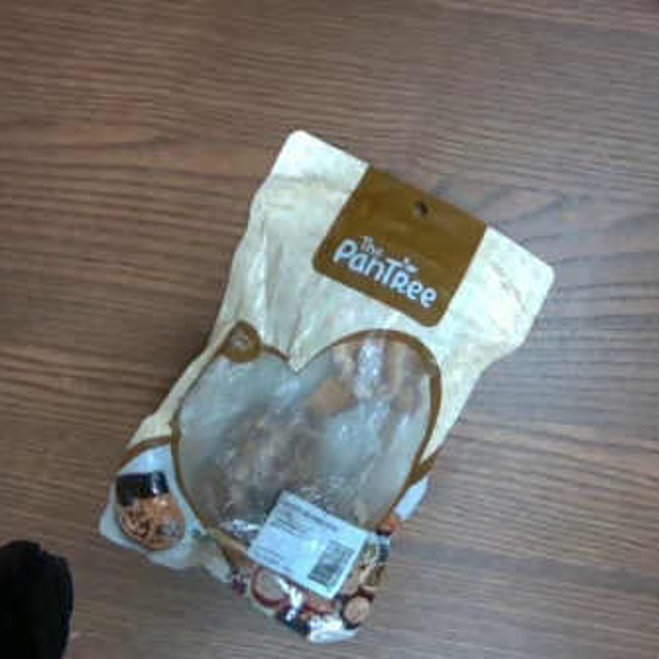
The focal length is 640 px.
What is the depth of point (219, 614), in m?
0.345
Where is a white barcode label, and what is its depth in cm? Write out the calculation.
Position in the image: (307, 543)
Edge pixels: (266, 522), (351, 567)
Span in the image = √((351 - 266)² + (567 - 522)²) = 96 px
Real span ≈ 4.8 cm
Distance from the camera = focal length × real span / span in the image = 640 × 4.8 / 96 = 32.0 cm
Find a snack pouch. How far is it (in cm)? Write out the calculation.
Position in the image: (386, 294)
Edge pixels: (228, 584), (426, 195)
Span in the image = √((426 - 228)² + (584 - 195)²) = 436 px
Real span ≈ 21.8 cm
Distance from the camera = focal length × real span / span in the image = 640 × 21.8 / 436 = 32.0 cm
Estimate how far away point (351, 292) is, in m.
0.307
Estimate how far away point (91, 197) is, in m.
0.343
